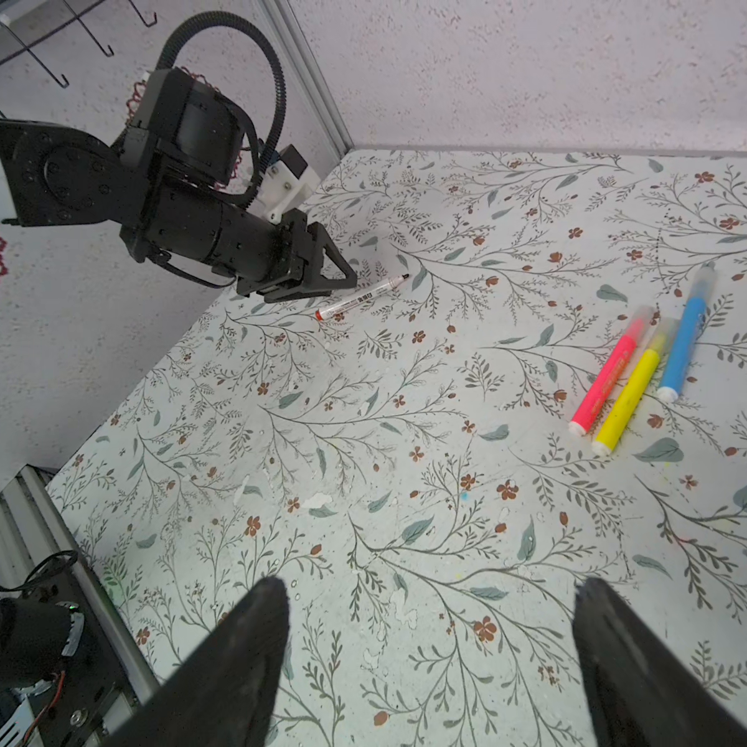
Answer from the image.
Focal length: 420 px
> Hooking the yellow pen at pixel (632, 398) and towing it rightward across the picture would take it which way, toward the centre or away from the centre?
away from the centre
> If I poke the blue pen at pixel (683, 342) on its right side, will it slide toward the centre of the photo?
yes
